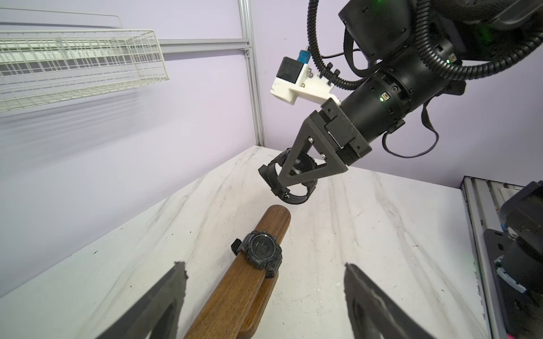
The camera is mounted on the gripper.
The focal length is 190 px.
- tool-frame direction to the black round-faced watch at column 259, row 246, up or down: Down.
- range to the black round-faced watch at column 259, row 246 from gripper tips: 20 cm.
